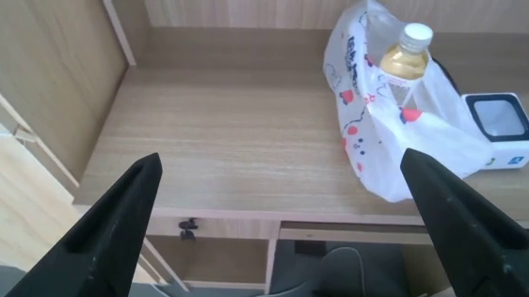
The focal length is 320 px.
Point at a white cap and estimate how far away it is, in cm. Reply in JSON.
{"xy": [417, 34], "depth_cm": 39.2}
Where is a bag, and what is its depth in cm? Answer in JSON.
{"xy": [384, 128], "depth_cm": 37.8}
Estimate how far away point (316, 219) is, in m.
0.448
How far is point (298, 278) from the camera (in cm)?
105.0
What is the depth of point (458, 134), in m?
0.328
